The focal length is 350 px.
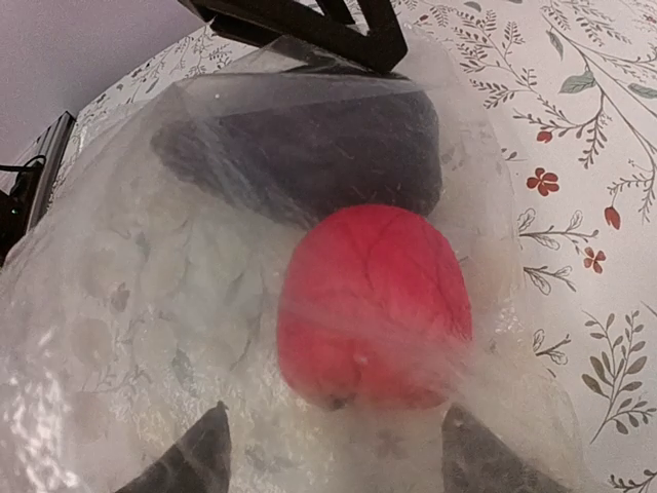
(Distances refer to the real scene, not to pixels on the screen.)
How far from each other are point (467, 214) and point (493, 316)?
4.9 centimetres

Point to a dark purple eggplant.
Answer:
[308,154]

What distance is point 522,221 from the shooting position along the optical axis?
0.142 m

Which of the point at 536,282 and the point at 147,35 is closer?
the point at 536,282

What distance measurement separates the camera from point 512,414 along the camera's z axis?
10.8 cm

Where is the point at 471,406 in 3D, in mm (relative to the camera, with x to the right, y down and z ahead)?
(53, 61, 115)

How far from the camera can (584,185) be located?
0.139m

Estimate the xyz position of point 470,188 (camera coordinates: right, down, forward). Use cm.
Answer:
(6.7, -2.7, 15.7)

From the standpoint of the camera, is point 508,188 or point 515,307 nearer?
point 515,307

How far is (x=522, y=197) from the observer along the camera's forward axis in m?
0.147

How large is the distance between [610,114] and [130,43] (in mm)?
534

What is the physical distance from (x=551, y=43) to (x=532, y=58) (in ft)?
0.099

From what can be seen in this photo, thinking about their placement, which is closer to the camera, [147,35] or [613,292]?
[613,292]

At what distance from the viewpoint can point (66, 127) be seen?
0.409 meters

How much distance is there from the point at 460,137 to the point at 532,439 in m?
0.147

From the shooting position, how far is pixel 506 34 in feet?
0.668

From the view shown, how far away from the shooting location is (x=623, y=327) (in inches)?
4.19

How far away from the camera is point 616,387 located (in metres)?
0.098
